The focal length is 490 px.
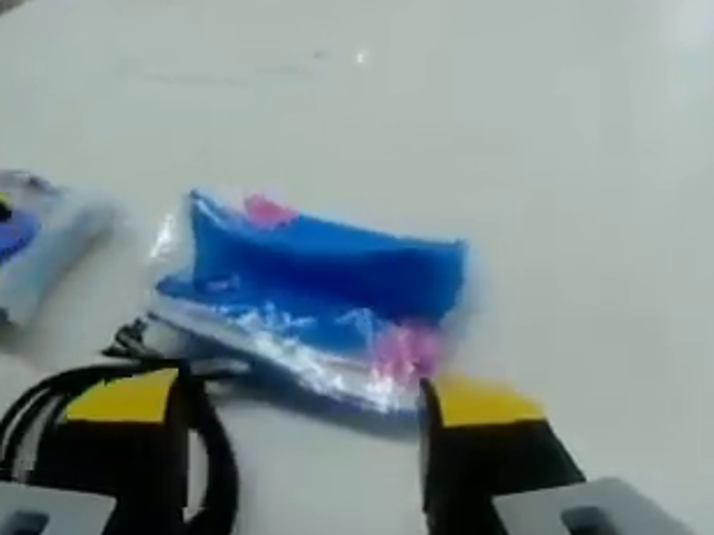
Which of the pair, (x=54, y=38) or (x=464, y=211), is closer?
(x=464, y=211)

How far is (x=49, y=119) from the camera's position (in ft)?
1.217

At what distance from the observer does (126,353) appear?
0.693 ft

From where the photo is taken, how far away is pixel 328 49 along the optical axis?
0.447 meters

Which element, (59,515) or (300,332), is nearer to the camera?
(59,515)

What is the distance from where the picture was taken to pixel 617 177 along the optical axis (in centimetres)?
30.0

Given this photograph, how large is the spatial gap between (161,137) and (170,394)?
29.9cm

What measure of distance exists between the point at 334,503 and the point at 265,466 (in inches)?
1.22

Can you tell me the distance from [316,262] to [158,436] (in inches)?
5.41

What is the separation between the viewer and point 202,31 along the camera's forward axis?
0.500 m

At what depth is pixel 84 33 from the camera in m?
0.534

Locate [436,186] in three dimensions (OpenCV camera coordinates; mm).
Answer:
(49, -49, 297)

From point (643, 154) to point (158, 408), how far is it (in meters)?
0.357

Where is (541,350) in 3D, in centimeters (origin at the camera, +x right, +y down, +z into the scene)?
(8.5, 4.1, 21.5)

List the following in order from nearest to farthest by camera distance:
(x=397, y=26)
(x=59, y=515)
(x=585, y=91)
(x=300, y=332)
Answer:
(x=59, y=515) < (x=300, y=332) < (x=585, y=91) < (x=397, y=26)

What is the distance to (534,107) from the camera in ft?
1.194

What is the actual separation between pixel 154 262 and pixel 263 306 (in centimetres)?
8.6

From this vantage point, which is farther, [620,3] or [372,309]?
[620,3]

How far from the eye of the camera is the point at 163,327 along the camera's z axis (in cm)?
22.5

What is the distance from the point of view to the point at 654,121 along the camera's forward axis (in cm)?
34.8

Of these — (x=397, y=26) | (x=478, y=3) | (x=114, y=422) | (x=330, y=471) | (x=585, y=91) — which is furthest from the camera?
(x=478, y=3)

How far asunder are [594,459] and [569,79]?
1.135 feet

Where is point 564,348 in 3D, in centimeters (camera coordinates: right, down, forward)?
(9.6, 4.1, 21.5)
